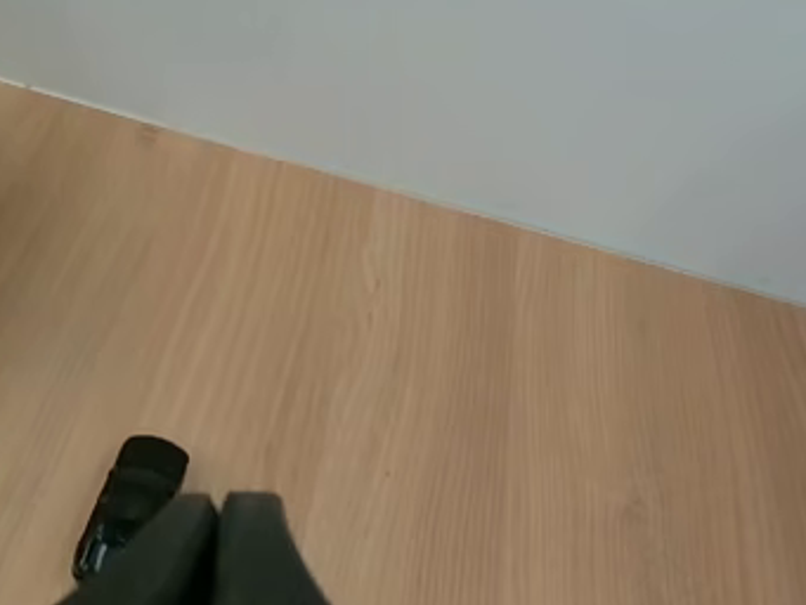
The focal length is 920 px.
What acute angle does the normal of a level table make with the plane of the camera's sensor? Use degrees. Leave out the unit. 46
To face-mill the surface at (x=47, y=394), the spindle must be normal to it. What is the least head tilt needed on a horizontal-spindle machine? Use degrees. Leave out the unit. 90
